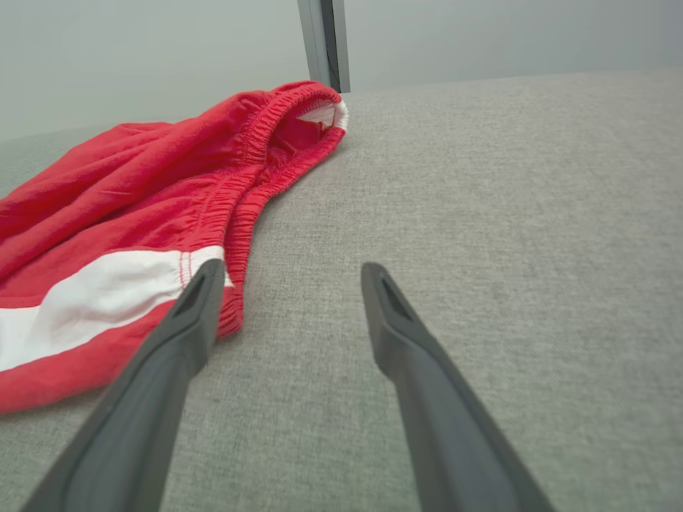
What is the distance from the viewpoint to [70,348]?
127mm

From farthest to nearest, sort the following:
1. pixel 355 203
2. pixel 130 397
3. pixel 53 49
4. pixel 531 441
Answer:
pixel 53 49 → pixel 355 203 → pixel 531 441 → pixel 130 397

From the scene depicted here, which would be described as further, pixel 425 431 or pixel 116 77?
pixel 116 77

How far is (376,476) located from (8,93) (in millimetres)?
1014

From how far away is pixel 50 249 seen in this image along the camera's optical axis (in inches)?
6.71

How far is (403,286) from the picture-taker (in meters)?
0.15

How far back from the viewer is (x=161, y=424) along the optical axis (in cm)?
6.1

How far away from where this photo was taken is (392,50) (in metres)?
0.58

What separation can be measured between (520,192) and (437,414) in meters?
0.15

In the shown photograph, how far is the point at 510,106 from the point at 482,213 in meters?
0.14

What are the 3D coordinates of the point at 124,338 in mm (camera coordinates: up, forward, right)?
(-31, 122, -82)

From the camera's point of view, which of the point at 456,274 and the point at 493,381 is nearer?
the point at 493,381

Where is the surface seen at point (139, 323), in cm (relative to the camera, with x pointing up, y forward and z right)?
(-2.5, 12.3, -7.6)

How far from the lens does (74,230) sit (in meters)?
0.17

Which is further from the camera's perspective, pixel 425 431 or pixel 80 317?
pixel 80 317

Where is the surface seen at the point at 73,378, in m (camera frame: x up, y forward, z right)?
(-0.048, 0.121, -0.103)

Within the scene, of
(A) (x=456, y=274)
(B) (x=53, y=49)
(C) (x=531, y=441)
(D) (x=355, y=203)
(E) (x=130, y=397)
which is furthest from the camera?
(B) (x=53, y=49)

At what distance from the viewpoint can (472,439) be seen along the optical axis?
0.209ft

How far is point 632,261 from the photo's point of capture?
0.15 metres

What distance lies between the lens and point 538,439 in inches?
4.42

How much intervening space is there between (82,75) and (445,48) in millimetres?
683

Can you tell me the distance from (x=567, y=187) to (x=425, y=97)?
162mm

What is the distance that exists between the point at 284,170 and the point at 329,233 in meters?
0.06
